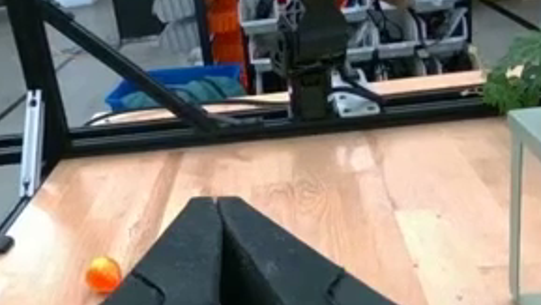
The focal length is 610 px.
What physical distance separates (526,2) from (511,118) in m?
3.909

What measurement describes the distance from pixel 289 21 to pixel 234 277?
692 mm

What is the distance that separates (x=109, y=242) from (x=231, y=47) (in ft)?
7.607

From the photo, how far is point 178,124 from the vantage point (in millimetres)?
866

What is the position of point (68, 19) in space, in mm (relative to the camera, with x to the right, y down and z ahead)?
(-269, -178, 771)

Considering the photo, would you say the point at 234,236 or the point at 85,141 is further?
the point at 85,141

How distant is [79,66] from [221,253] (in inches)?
159.94

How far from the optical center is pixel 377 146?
77.8 cm

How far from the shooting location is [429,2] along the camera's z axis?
2.395 meters

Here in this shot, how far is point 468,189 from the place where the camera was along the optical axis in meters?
0.659

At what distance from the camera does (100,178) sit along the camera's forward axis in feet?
2.520

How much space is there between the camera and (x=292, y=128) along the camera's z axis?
0.827 meters

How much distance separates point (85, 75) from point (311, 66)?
3124 millimetres

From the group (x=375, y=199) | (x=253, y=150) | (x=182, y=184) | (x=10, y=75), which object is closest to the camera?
(x=375, y=199)

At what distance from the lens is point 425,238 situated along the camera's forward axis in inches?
22.93

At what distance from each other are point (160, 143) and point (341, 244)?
1.126ft

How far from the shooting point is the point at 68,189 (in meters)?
0.747

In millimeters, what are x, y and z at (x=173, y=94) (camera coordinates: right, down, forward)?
(-135, -80, 825)

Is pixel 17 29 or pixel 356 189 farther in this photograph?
pixel 17 29

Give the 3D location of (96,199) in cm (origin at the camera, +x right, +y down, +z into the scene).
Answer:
(-21.2, 5.7, 71.7)

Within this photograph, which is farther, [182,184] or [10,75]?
[10,75]

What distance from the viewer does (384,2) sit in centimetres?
246.8

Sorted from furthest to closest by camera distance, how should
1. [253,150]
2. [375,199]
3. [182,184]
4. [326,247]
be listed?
1. [253,150]
2. [182,184]
3. [375,199]
4. [326,247]
